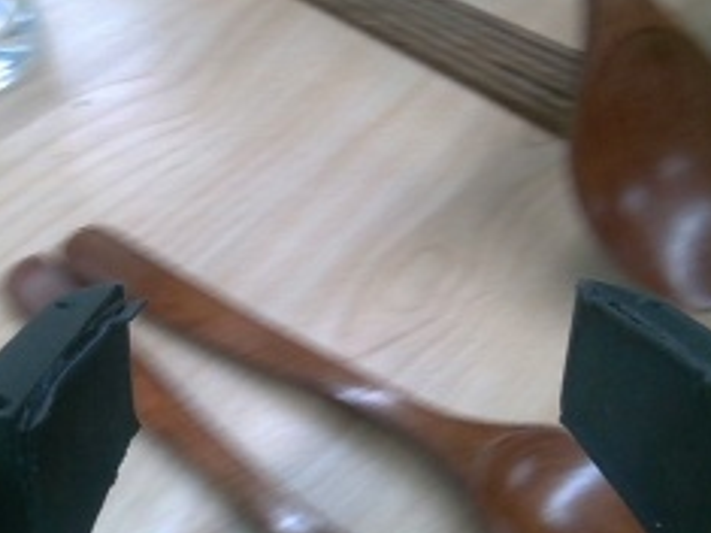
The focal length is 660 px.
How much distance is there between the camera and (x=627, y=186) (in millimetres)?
167

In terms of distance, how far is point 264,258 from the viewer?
0.181m

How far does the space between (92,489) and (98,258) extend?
0.107 metres

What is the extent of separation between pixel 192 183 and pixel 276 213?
0.028 m

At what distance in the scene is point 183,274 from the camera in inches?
6.90

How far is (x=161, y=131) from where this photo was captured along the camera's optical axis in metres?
0.207

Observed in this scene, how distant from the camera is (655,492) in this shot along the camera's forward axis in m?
0.076

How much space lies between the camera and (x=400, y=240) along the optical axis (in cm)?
18.9

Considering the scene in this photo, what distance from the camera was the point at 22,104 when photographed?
0.211 meters

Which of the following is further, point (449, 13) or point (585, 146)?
point (449, 13)

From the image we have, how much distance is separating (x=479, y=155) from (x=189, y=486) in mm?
132

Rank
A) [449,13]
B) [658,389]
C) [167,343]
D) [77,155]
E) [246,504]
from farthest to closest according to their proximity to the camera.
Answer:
[449,13] > [77,155] > [167,343] > [246,504] > [658,389]

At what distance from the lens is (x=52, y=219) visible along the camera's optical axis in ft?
0.598

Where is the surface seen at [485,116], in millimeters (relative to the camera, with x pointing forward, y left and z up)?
(223, -42, 49)

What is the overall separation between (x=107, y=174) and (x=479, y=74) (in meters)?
0.127

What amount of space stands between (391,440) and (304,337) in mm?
34

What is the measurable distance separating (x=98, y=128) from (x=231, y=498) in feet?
0.424

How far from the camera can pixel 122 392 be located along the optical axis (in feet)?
0.274

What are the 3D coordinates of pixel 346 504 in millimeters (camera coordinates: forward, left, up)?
(141, 2, -52)

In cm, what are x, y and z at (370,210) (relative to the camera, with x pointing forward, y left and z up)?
(19.4, -0.4, 1.6)

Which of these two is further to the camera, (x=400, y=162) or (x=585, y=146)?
(x=400, y=162)

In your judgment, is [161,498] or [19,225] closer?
[161,498]

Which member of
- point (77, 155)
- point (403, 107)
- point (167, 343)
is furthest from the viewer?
point (403, 107)
